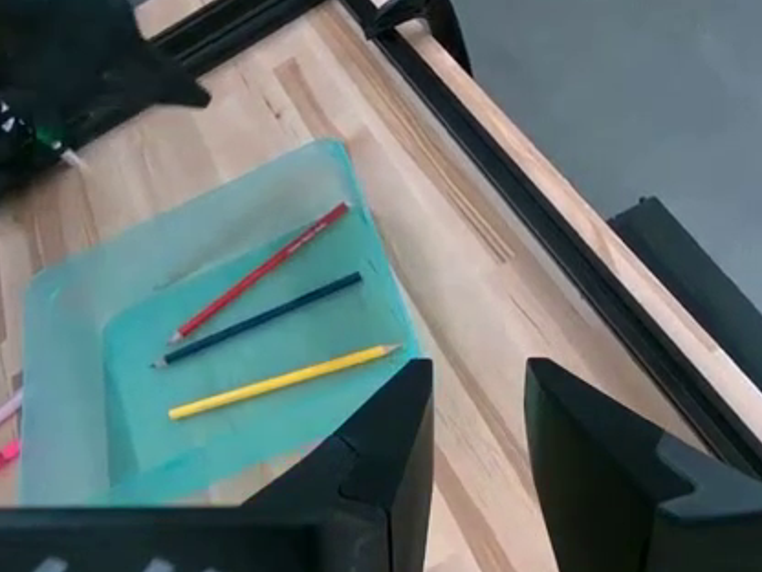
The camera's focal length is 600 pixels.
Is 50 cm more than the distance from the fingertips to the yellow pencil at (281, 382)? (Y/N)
Y
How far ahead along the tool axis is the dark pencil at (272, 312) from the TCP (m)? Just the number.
0.315
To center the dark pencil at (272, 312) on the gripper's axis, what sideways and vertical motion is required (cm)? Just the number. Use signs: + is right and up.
[-13.0, -12.3]
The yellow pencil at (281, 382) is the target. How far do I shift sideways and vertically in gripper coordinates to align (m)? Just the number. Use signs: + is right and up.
[-0.115, -0.156]
